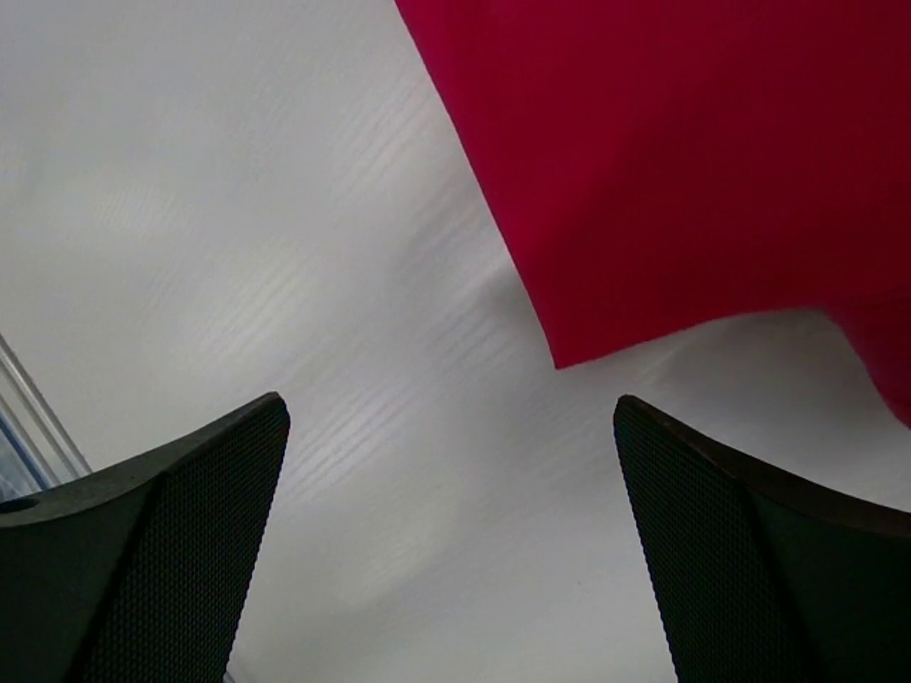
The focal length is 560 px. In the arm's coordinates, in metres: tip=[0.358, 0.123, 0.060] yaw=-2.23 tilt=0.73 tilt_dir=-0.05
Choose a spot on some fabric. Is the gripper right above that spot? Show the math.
Fabric: pixel (688, 164)
Going straight down, the gripper lands at: (513, 358)
Gap right in the picture ≈ 0.049 m
Gap up in the picture ≈ 0.063 m
Picture right, in the arm's axes = (cos(yaw), sin(yaw)) = (cos(-2.23), sin(-2.23)) = (-0.612, -0.790)
Picture up, in the arm's axes = (-sin(yaw), cos(yaw)) = (0.790, -0.612)
Move = gap right · picture right + gap up · picture up = 0.049 · (-0.612, -0.790) + 0.063 · (0.790, -0.612) = (0.020, -0.077) m
New position = tip + move = (0.358, 0.123) + (0.020, -0.077) = (0.378, 0.046) m
Length of the move = √(0.020² + (-0.077)²) = 0.080 m
Lined up (within 0.02 m)? 0.080 ≥ 0.02, so no
